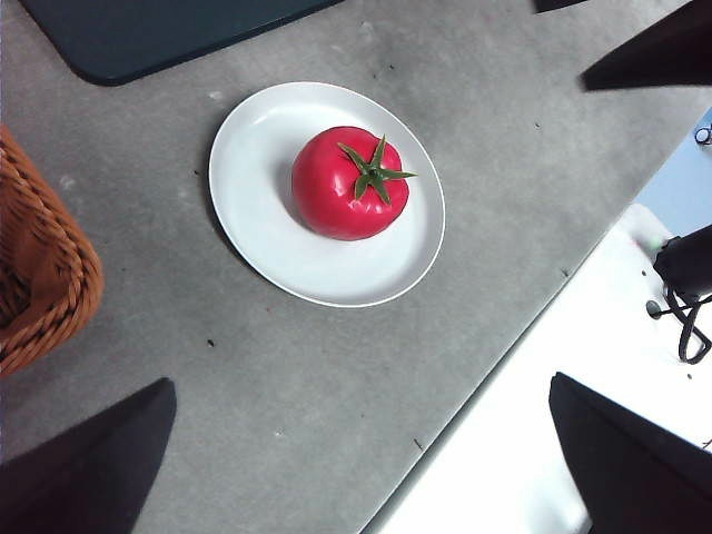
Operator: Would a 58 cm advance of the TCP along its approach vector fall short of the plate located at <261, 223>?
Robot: No.
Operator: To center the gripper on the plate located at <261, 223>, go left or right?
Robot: Left.
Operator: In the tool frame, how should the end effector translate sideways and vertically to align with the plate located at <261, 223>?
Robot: Left 7.5 cm, down 2.6 cm.
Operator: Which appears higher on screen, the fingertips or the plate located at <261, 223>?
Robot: The plate located at <261, 223>.
